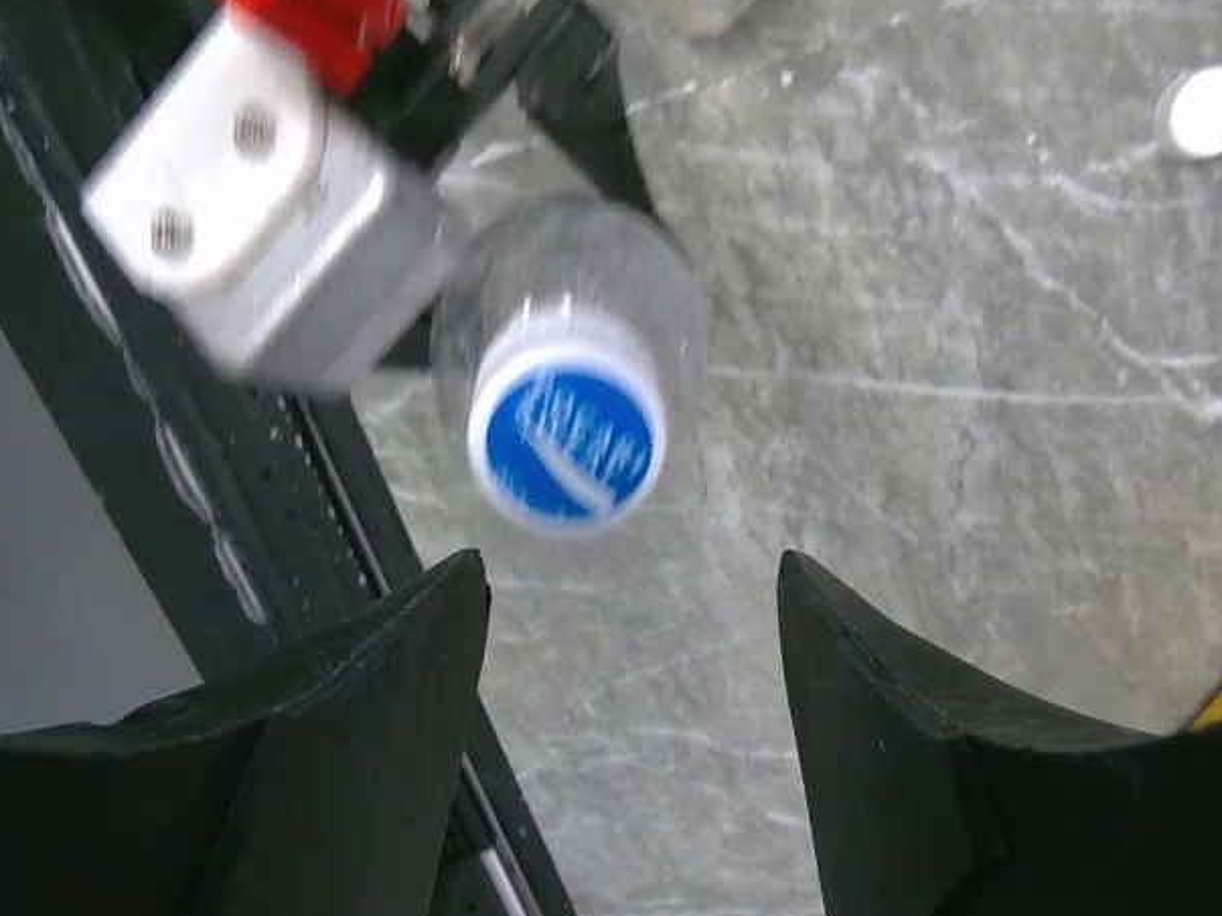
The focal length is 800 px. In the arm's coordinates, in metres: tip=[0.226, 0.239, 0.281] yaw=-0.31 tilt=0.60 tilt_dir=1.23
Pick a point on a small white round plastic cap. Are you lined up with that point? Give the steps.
Small white round plastic cap: at (1206, 106)
Where the gripper would land if lowered straight down: (642, 363)
Error right in the image ~ 0.264 m
Error up in the image ~ 0.120 m
Image right, in the arm's axes = (cos(yaw), sin(yaw)) = (cos(-0.31), sin(-0.31)) = (0.952, -0.305)
Image up, in the arm's axes = (-sin(yaw), cos(yaw)) = (0.305, 0.952)
Move = error right * image right + error up * image up = 0.264 * (0.952, -0.305) + 0.120 * (0.305, 0.952) = (0.288, 0.034) m
New position = tip + move = (0.226, 0.239) + (0.288, 0.034) = (0.514, 0.273) m
Distance to move = sqrt(0.288**2 + 0.034**2) = 0.290 m
Lined up (within 0.02 m)? 0.290 >= 0.02, so no
